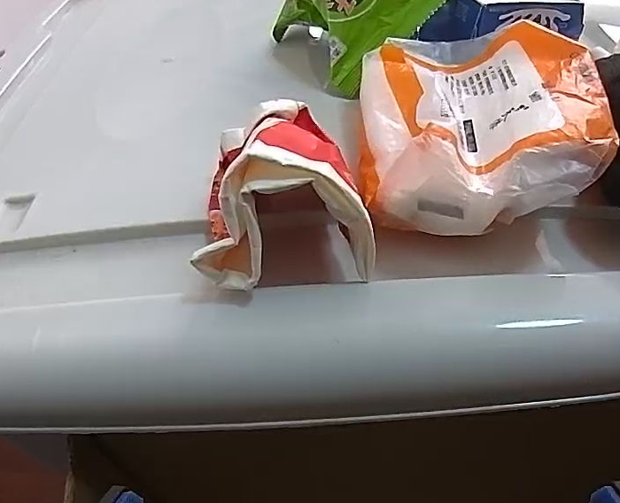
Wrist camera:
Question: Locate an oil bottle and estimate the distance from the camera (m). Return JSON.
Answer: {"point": null, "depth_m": null}

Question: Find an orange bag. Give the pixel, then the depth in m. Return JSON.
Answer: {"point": [483, 140], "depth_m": 0.17}

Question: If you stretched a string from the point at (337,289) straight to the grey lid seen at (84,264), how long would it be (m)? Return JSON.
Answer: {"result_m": 0.09}

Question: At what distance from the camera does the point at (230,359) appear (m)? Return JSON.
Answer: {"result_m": 0.15}

